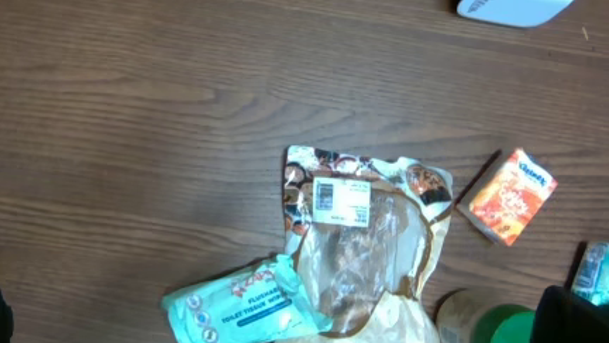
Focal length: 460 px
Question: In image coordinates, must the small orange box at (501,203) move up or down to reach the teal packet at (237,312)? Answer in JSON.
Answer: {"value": "down"}

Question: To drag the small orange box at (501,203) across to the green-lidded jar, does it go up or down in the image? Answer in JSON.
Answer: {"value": "down"}

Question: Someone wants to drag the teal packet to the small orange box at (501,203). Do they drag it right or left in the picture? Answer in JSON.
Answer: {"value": "right"}

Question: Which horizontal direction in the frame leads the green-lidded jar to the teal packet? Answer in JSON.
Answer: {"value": "left"}

